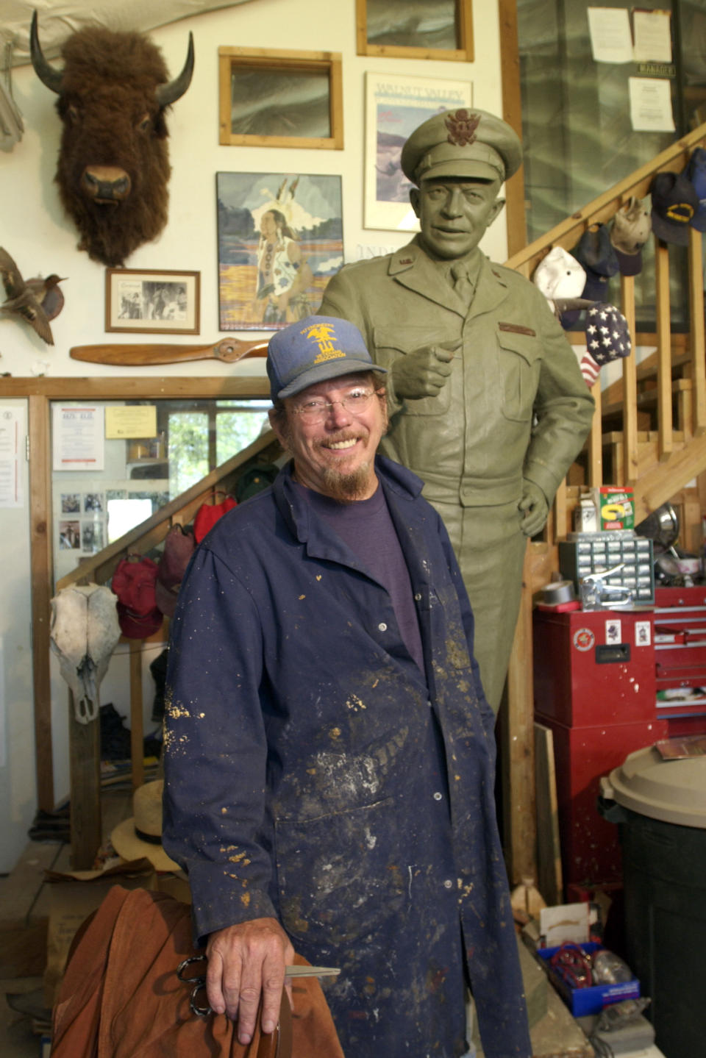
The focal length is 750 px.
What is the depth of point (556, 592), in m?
2.86
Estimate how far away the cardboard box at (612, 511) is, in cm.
297.9
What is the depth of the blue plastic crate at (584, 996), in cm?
225.0
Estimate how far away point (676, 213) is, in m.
3.10
